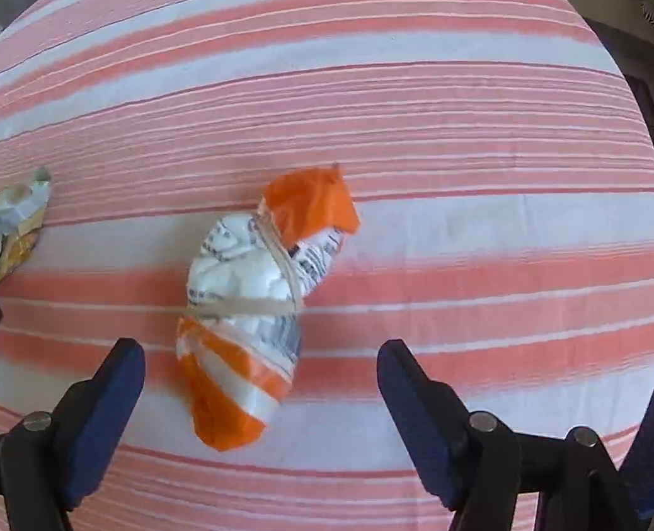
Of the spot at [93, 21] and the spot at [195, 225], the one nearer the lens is the spot at [195, 225].
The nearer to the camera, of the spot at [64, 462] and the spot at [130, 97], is the spot at [64, 462].
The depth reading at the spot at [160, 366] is 15.6 centimeters.
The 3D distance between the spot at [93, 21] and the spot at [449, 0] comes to 30.2 centimeters.
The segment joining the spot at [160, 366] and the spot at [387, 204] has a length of 12.3 centimeters.
